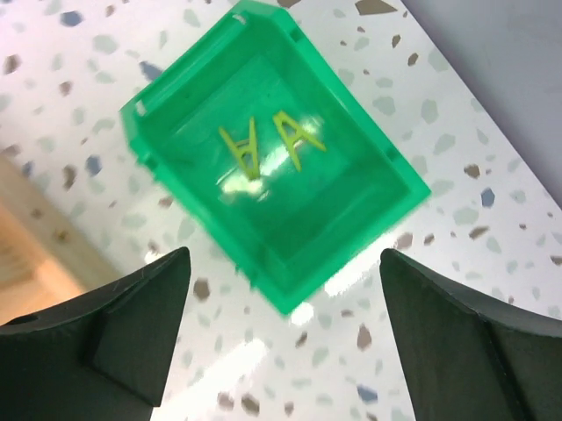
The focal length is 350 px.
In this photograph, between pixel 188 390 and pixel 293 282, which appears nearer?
pixel 293 282

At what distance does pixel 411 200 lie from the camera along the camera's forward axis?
207 mm

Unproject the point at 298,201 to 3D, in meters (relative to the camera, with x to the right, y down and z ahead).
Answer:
(0.008, -0.012, 0.283)

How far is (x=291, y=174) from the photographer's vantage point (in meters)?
0.28

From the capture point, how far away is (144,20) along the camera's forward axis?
27.0 centimetres

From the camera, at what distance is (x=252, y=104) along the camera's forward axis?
273 mm

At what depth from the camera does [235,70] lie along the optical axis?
26.5 cm

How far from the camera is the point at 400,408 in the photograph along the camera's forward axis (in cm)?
30.7

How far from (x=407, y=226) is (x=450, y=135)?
83 millimetres

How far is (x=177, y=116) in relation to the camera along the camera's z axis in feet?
0.86

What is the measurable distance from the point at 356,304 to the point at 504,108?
0.663 ft

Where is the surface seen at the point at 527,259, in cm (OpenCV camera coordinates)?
(20.8, 3.8, 29.6)

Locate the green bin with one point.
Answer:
(351,219)

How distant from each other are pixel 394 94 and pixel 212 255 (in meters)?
0.20

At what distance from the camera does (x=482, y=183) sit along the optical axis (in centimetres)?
28.9

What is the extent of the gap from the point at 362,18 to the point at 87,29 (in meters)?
0.22

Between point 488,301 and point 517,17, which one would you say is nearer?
point 488,301

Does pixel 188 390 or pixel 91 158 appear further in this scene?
pixel 188 390
